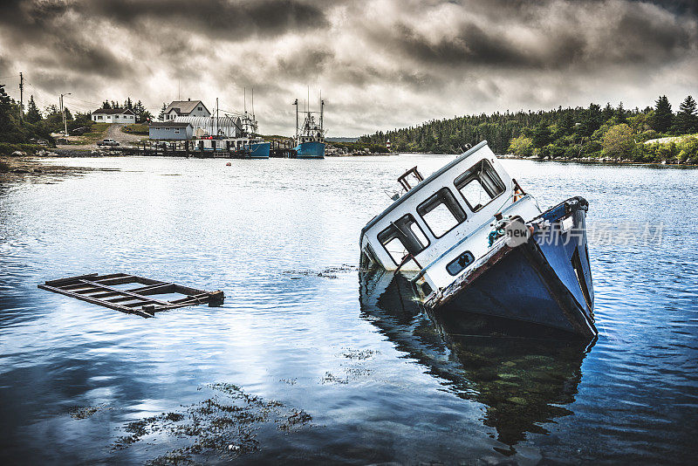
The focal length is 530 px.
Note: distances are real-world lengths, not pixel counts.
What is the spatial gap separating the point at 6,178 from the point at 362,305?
7167cm

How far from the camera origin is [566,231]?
15.9m

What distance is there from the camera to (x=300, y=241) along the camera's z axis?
36219 mm

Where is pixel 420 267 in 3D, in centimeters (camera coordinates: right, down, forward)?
(273, 130, 2006)

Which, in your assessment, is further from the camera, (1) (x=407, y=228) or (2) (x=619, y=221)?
(2) (x=619, y=221)

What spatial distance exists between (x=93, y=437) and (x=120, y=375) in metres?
3.21

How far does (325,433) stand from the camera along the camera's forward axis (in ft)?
35.1

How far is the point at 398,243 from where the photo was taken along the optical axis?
107 ft

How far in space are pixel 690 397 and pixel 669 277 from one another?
1429 centimetres

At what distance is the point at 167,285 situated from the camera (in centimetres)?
2105

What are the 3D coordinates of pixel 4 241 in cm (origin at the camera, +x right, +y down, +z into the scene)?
(-2047, 49, 3152)

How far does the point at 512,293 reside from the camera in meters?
16.2

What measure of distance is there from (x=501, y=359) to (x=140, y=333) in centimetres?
1098

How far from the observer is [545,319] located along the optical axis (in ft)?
54.1

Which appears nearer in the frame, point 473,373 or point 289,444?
point 289,444

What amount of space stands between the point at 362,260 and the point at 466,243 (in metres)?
9.19

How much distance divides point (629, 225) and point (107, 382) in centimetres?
4412

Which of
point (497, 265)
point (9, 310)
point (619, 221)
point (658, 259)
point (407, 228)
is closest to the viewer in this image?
point (497, 265)

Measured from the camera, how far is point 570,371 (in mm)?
14117

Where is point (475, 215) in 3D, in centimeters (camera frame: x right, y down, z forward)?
(505, -68, 2123)

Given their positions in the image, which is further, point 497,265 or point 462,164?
point 462,164

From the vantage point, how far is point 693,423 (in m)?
11.2

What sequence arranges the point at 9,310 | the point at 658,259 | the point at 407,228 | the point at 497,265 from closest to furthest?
the point at 497,265 < the point at 9,310 < the point at 407,228 < the point at 658,259
